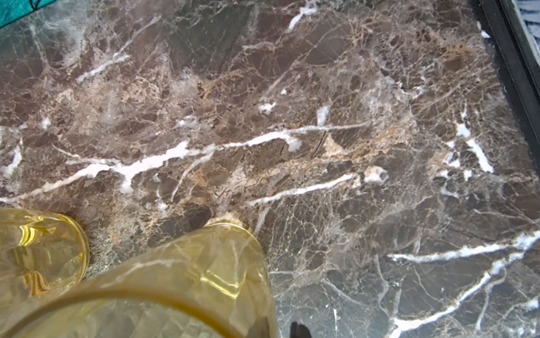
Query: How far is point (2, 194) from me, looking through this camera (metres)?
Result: 0.226 m
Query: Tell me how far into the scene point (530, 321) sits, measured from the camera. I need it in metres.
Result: 0.185 m
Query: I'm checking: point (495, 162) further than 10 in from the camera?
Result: no
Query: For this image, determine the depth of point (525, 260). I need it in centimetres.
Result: 18.8 cm
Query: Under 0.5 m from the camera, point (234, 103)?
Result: yes
